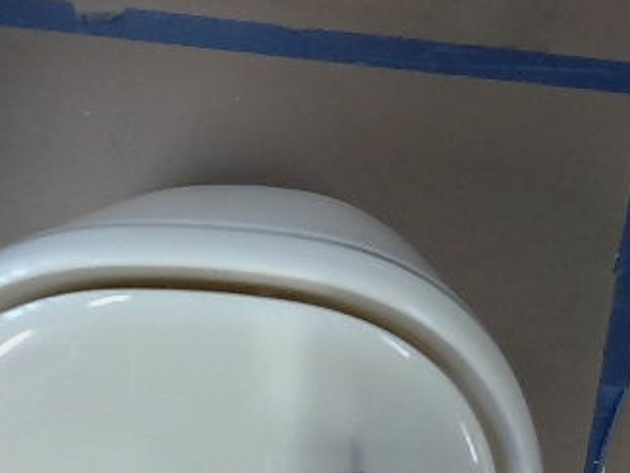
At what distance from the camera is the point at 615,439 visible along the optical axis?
30.3 centimetres

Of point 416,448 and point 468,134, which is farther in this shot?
point 468,134

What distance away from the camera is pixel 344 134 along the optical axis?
28.7 centimetres

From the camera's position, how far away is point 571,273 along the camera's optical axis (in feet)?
0.963

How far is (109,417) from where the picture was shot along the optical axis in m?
0.158

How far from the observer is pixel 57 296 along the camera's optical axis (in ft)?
0.504

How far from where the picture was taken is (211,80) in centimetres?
28.4

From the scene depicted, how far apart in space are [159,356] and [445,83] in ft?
0.529

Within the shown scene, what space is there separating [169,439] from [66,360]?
0.023m

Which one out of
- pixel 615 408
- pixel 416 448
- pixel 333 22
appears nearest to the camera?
pixel 416 448

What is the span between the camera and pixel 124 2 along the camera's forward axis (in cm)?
28.0

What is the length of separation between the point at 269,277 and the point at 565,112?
0.164 metres

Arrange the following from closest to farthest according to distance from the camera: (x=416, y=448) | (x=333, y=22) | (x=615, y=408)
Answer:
(x=416, y=448) → (x=333, y=22) → (x=615, y=408)

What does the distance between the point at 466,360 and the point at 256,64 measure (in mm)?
153

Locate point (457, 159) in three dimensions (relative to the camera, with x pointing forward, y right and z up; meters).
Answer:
(0.288, 0.046, 0.025)

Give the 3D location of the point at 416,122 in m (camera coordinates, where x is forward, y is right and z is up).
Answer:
(0.286, 0.033, 0.037)

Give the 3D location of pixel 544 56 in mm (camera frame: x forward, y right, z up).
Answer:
(282, 73, 57)

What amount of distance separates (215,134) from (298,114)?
0.090ft

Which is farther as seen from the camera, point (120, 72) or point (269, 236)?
point (120, 72)

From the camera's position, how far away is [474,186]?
0.289m

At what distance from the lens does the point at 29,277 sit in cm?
15.4

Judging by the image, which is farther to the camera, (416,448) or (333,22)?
(333,22)
